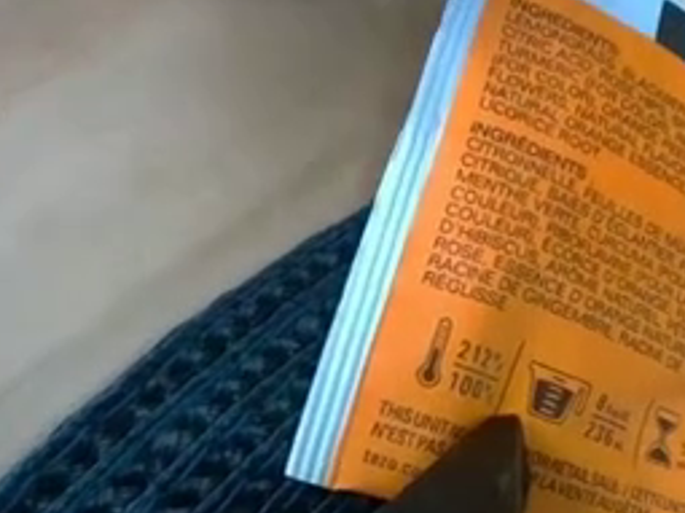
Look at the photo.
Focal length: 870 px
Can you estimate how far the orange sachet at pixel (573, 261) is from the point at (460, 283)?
Around 1.6 cm.
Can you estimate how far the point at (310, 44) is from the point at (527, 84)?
Around 2.7 cm.
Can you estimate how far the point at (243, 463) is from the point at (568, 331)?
Around 4.3 cm.
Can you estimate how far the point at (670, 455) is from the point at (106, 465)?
Around 6.9 cm.
